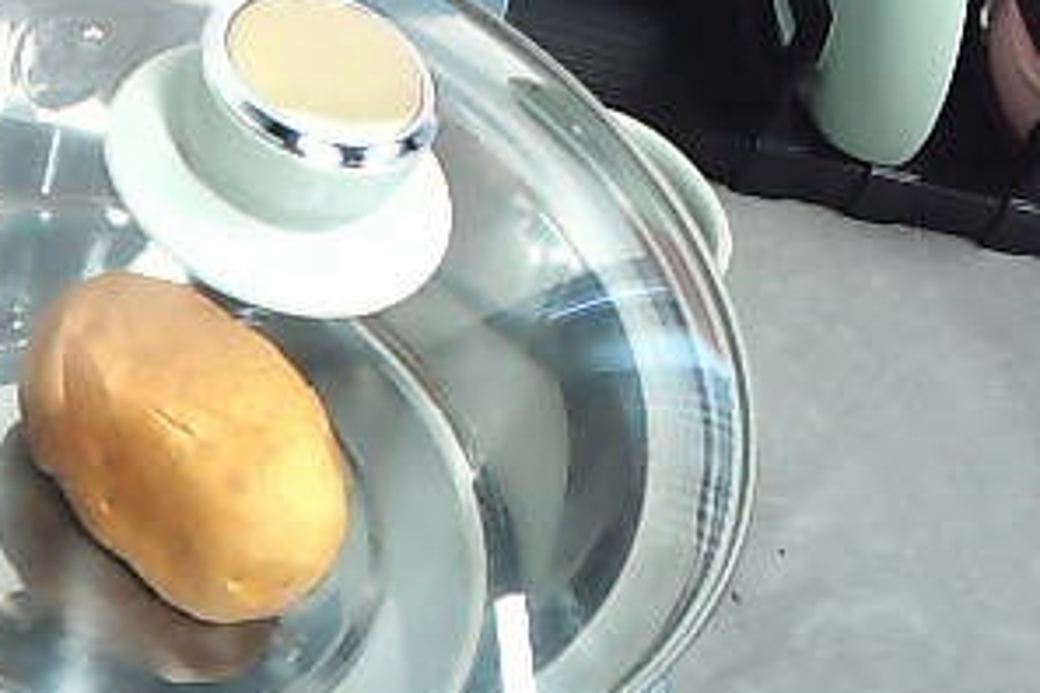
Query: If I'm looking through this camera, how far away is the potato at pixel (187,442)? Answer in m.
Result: The potato at pixel (187,442) sits about 0.359 meters away.
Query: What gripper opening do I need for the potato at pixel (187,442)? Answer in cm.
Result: About 6.2 centimeters across.
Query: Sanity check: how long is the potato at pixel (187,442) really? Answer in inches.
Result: It comes to about 3.5 inches.
